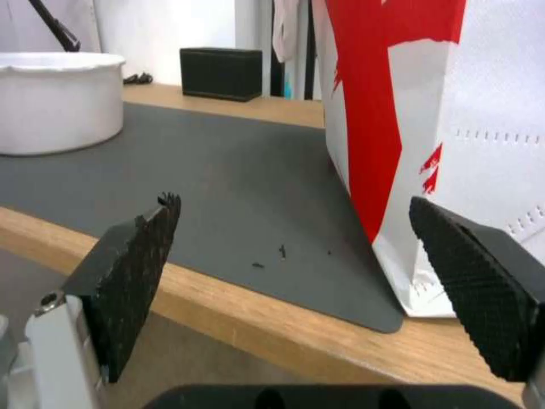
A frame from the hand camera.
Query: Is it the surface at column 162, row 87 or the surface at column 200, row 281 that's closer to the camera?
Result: the surface at column 200, row 281
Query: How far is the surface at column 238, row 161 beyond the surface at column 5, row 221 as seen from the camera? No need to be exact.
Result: 13 centimetres
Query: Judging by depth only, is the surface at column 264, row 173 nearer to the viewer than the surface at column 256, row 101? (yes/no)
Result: yes
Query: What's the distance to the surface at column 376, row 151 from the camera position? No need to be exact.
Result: 20 centimetres
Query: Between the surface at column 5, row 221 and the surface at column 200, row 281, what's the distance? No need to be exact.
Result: 25 centimetres
